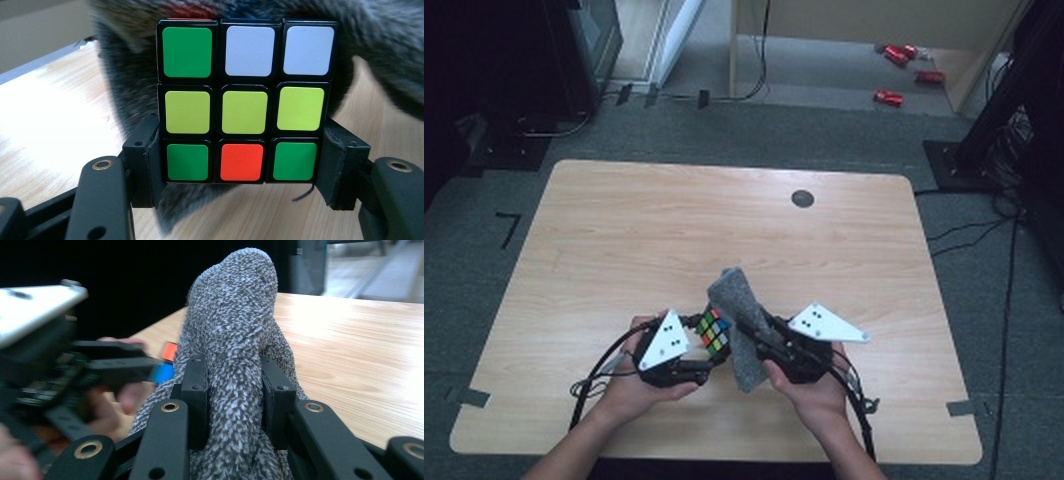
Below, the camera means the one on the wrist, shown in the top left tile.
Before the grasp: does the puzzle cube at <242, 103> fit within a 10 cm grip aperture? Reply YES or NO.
YES
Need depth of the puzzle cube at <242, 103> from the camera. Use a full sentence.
Along the camera's viewing axis, the puzzle cube at <242, 103> is 7.9 cm out.
